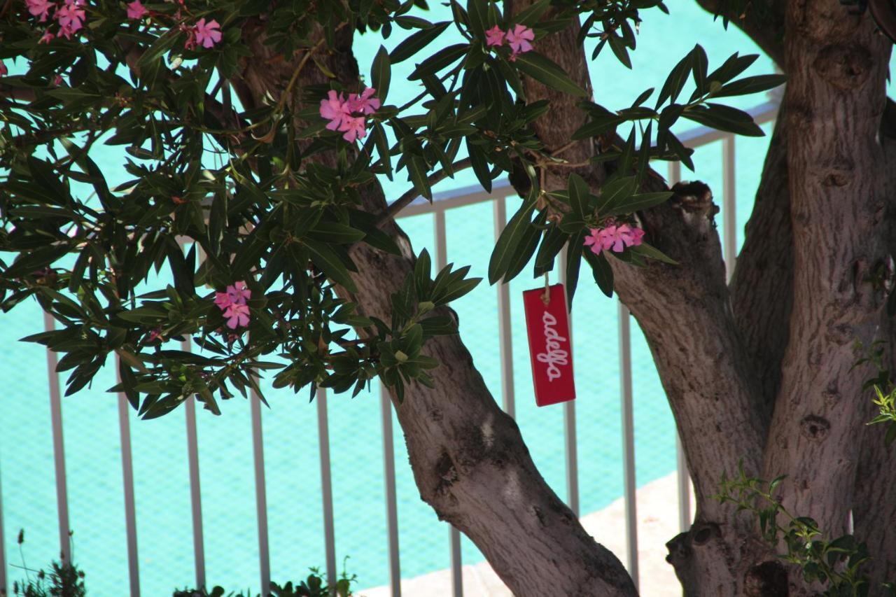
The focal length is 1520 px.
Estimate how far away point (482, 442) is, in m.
2.191
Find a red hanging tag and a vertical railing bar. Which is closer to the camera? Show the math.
Red hanging tag: at (549, 344), depth ≈ 227.1 cm
Vertical railing bar: at (677, 444), depth ≈ 315.0 cm
Depths: 227.1 < 315.0
Closer to the camera: red hanging tag
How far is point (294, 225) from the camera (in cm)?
170.6
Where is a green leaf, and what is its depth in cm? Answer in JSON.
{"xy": [509, 241], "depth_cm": 177.1}
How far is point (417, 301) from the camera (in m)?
1.861
